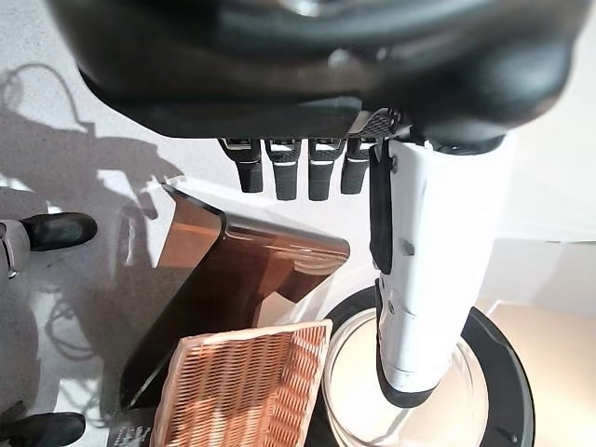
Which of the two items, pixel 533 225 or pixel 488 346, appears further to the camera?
pixel 533 225

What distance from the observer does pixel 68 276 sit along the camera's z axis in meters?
0.614

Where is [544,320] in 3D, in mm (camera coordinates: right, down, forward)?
(670, 287, 831)

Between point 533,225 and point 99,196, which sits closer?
point 99,196

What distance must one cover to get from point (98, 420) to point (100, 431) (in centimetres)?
2.9

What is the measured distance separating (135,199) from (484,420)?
75.8 cm

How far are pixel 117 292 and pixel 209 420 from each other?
391mm

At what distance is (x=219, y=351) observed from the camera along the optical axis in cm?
41.4

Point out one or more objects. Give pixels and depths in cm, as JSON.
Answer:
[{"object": "basket", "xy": [243, 387], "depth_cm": 46.3}]

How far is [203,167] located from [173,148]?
80 millimetres

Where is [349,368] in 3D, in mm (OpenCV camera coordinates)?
(77, 263, 523)

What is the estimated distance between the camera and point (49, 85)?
0.574 meters

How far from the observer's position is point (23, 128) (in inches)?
21.91

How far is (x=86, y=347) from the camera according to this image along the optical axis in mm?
638

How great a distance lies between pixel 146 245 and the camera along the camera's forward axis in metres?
0.695

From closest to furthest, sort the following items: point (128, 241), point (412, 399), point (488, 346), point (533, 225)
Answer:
point (412, 399)
point (488, 346)
point (128, 241)
point (533, 225)

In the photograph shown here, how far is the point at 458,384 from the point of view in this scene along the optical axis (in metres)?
0.448

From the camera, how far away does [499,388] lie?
434 mm
